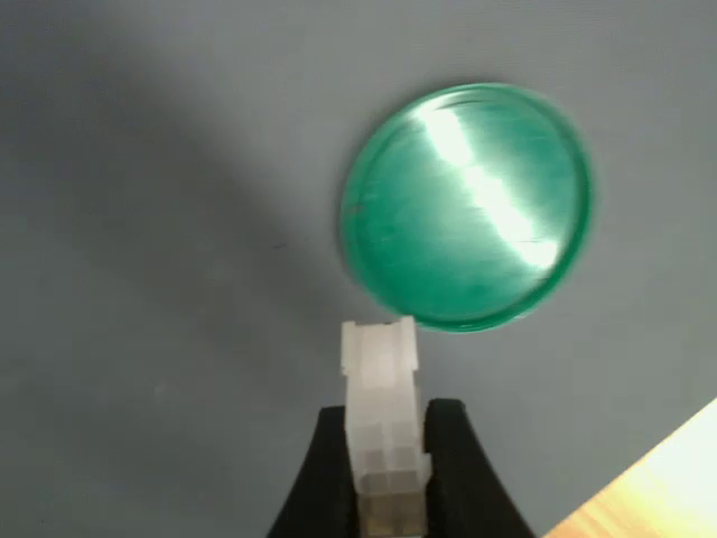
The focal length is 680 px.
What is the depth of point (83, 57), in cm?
20.6
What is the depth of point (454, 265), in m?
0.242
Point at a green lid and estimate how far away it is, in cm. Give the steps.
Pixel: (466, 201)
Edge pixels: (362, 151), (574, 257)
Apparent size = √((574 − 362)² + (257 − 151)²) = 237 px
Actual size ≈ 8.6 cm
Distance = focal length × actual size / apparent size = 680 × 8.6 / 237 = 24.7 cm
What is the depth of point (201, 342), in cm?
24.2
